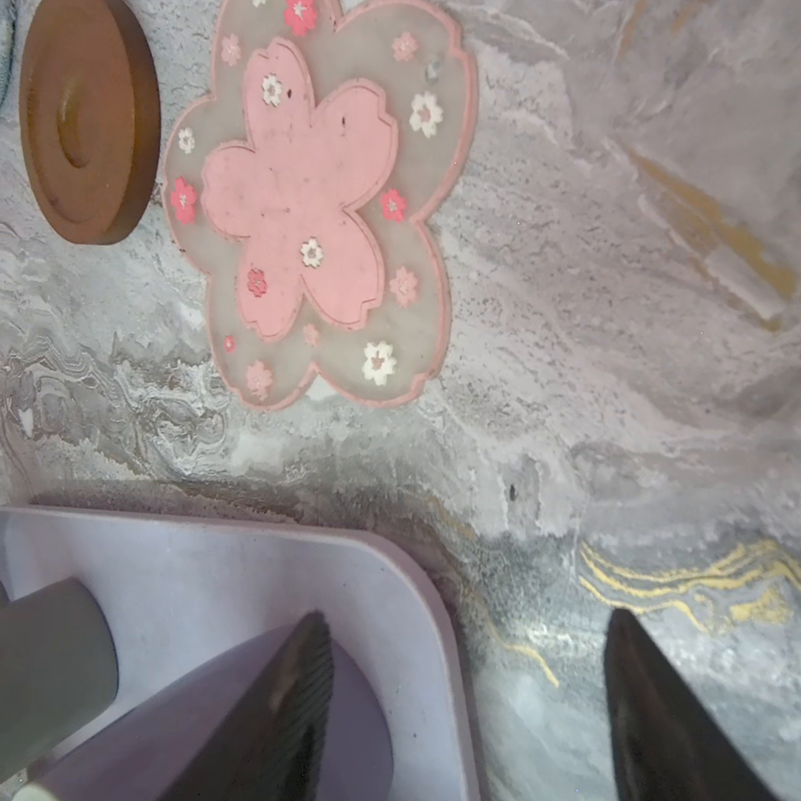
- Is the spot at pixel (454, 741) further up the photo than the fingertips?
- No.
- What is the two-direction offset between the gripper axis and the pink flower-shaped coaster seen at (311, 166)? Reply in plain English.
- To line the gripper up with the pink flower-shaped coaster seen at (311, 166) in its own frame, it should move 2.0 inches to the left and 2.2 inches up.
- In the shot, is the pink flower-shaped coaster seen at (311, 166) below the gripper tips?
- No.
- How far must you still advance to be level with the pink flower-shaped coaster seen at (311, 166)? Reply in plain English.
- The pink flower-shaped coaster seen at (311, 166) is 5.0 inches ahead.
